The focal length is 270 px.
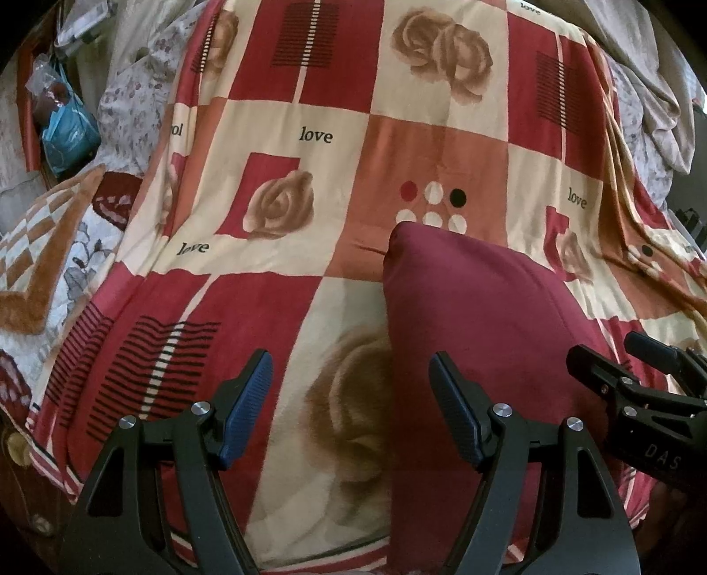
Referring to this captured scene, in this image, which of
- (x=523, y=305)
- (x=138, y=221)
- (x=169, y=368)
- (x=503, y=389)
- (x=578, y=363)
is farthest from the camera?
(x=138, y=221)

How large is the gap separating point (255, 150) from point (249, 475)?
439 millimetres

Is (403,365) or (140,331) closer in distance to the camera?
(403,365)

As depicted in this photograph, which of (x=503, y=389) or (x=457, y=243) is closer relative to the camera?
(x=503, y=389)

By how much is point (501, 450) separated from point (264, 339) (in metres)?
0.210

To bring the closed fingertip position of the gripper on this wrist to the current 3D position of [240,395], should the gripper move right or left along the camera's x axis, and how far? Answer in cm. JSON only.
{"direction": "left", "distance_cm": 3.7}

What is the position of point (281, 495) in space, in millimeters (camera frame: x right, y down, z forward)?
(-48, 141, 146)

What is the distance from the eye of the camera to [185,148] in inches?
14.57

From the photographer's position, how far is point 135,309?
24.5cm

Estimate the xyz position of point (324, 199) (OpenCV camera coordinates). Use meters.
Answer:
(-0.041, -0.142, 0.406)

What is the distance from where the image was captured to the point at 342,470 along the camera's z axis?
0.527ft

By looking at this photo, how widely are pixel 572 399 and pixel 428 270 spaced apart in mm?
147

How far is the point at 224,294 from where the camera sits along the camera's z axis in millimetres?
270

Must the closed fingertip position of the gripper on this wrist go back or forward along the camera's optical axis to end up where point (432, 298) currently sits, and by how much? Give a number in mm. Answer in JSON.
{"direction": "forward", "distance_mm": 50}

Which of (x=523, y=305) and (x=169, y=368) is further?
(x=169, y=368)

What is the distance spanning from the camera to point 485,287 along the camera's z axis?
191 millimetres

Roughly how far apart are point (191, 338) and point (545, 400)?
29.3cm

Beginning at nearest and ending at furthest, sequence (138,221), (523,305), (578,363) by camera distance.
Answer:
(578,363) < (523,305) < (138,221)

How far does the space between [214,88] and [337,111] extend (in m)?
0.242

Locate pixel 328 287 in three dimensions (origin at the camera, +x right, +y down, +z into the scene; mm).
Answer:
(-24, -4, 288)

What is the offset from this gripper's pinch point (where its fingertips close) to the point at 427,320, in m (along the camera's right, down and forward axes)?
(0.049, -0.016, 0.040)

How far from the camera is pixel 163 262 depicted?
1.029 feet

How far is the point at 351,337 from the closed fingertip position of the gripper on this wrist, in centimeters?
10.8

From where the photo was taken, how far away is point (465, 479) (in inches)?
3.98

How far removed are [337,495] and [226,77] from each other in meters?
0.605

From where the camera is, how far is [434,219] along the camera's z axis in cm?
40.0

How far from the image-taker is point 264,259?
0.322 m
